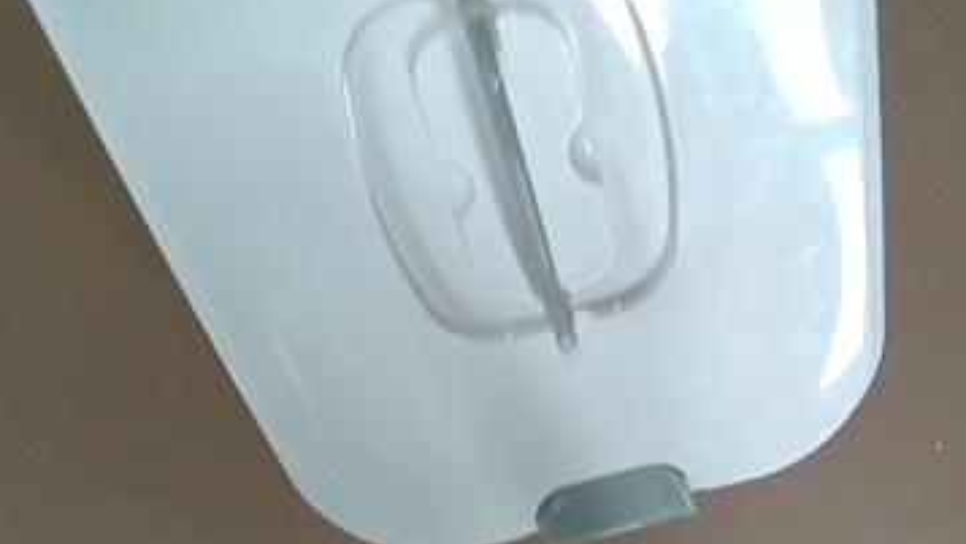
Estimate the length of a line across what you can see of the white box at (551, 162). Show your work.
Real size ~ 24.0 cm
Endpoints: (115, 162), (878, 162)
Size in the image = 878 - 115 = 763 px
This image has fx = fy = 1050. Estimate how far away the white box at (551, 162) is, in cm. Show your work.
Depth = focal length * real size / size in the image = 1050 * 24.0 / 763 = 33.0 cm
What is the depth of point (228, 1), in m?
0.287
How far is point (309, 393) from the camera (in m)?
0.372
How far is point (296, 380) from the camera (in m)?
0.367
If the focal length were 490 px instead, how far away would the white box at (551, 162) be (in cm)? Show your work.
Depth = focal length * real size / size in the image = 490 * 24.0 / 763 = 15.4 cm
